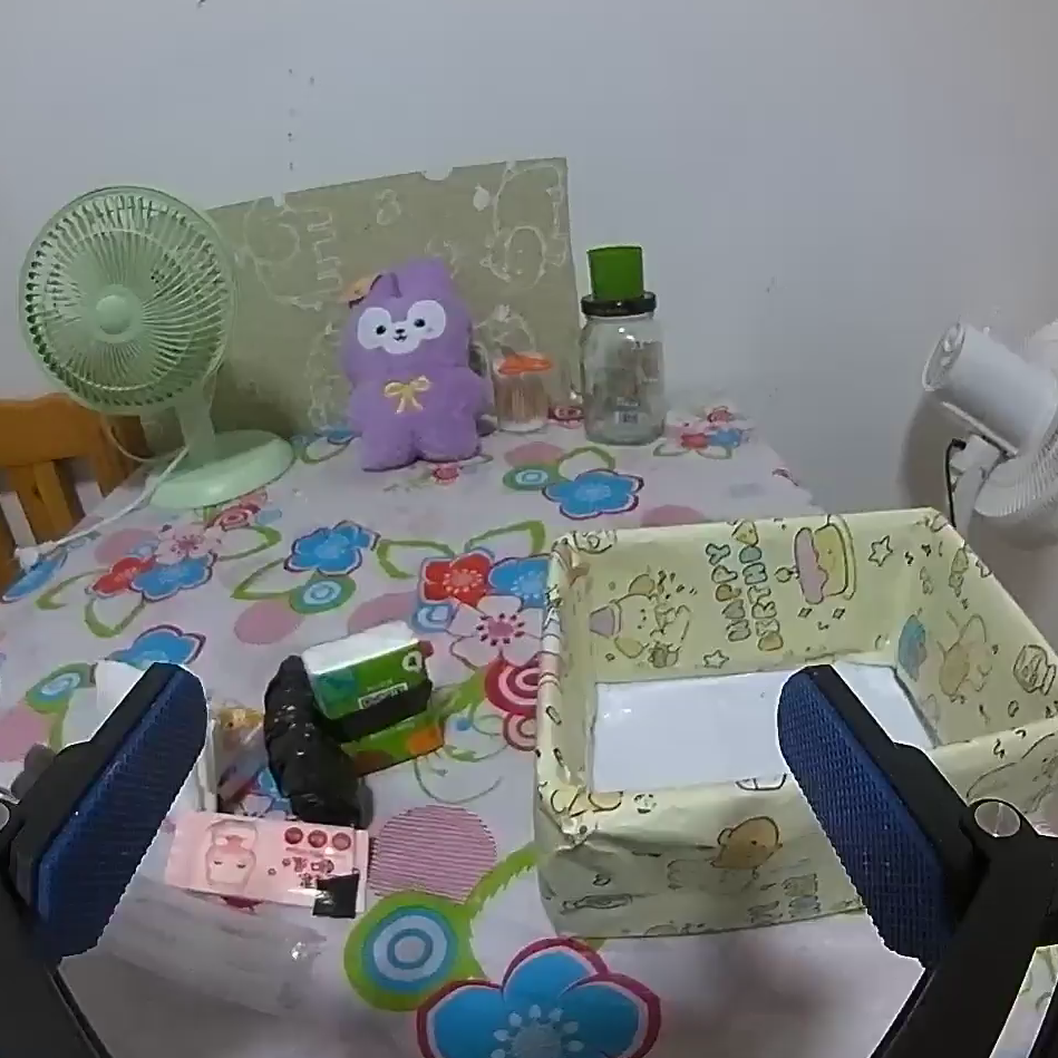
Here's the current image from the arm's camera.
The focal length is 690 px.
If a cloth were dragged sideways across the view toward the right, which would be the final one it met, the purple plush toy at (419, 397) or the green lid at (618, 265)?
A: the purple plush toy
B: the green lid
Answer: B
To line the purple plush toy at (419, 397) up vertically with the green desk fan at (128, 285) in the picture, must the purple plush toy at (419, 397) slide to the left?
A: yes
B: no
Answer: A
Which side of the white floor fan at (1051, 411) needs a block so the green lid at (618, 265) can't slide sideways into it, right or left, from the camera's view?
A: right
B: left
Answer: B
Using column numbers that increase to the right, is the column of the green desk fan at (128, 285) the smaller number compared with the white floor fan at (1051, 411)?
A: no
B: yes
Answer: B
